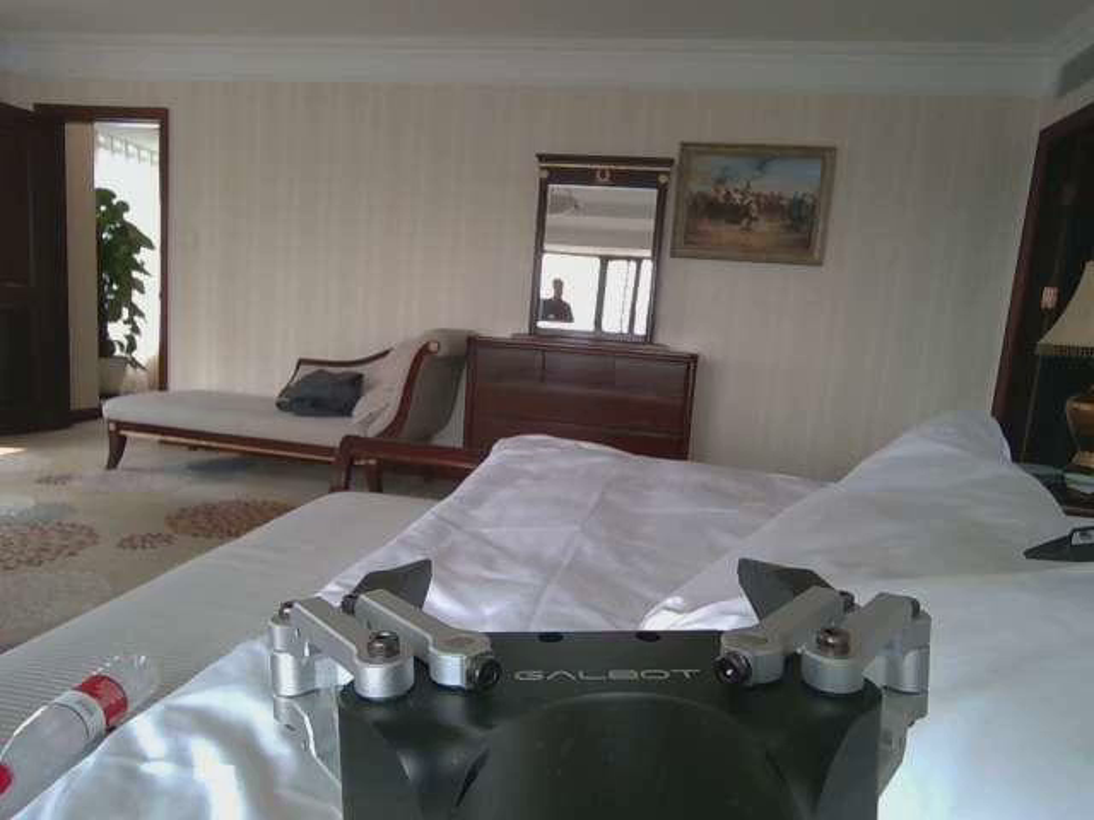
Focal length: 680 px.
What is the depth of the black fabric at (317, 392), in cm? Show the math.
True span ≈ 43.1 cm
Edges: (279, 392), (359, 392)
Span in the image = 359 − 279 = 80 px
Depth = focal length × true span / span in the image = 680 × 43.1 / 80 = 366.4 cm
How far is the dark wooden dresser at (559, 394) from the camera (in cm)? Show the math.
True span ≈ 113.1 cm
Edges: (467, 390), (691, 401)
Span in the image = √((691 − 467)² + (401 − 390)²) = 224 px
Depth = focal length × true span / span in the image = 680 × 113.1 / 224 = 343.3 cm
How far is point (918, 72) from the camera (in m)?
3.39
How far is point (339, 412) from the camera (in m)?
3.54
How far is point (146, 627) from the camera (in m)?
1.05
